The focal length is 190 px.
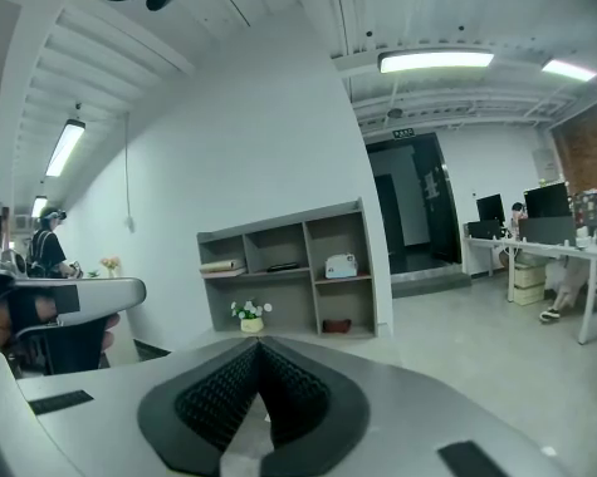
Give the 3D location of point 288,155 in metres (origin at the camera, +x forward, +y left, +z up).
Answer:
(0.900, 0.042, 0.415)

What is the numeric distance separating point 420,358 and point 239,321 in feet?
4.955

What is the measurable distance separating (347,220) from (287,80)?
83.6 centimetres

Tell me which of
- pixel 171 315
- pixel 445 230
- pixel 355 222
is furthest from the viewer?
pixel 445 230

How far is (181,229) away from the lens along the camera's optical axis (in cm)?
108.0

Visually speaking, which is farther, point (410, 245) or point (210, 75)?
point (410, 245)

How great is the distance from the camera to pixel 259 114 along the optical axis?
0.924 meters

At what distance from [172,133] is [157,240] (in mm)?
795

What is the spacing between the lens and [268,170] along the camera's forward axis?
0.927 meters

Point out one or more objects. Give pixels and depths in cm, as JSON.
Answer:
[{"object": "small potted plant", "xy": [251, 314], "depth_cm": 88.2}]

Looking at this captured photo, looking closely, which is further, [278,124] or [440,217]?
[440,217]

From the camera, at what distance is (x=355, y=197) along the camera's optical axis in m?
0.842

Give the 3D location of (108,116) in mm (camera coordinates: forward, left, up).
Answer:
(1120, 1814, 1251)

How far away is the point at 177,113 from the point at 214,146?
1.700 feet

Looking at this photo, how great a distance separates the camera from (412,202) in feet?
11.105

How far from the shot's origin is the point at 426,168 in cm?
303.8

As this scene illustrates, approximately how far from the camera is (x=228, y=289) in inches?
39.19

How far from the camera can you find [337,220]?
2.773ft
